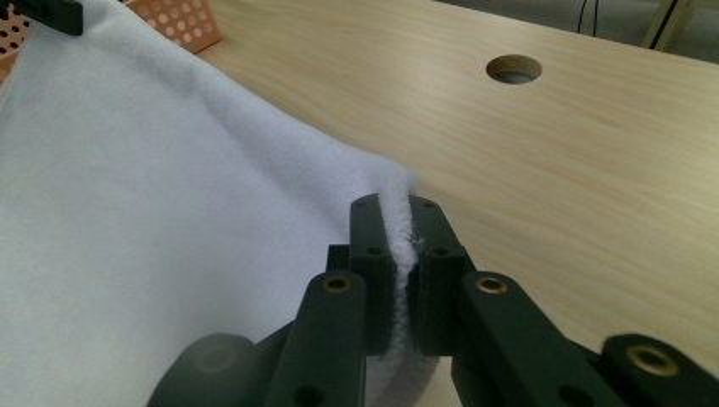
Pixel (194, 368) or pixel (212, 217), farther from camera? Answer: pixel (212, 217)
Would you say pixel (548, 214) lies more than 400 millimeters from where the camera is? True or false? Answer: false
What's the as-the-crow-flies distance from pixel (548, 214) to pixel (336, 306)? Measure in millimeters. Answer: 218 millimeters
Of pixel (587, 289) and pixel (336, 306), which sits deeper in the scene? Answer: pixel (587, 289)
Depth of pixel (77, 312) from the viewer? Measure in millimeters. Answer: 194 millimeters
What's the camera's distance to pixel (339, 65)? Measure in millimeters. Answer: 398 millimeters
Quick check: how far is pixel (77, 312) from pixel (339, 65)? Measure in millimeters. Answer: 318 millimeters
